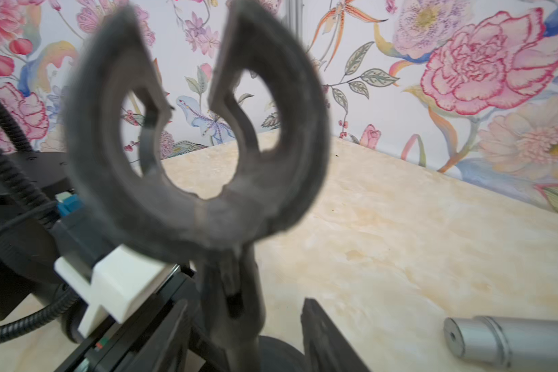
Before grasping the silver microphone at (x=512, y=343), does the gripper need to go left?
No.

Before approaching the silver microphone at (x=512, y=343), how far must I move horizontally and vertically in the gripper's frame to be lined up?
Right by 7.3 in, down by 2.9 in.

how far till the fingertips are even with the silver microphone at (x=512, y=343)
Around 1.4 in.

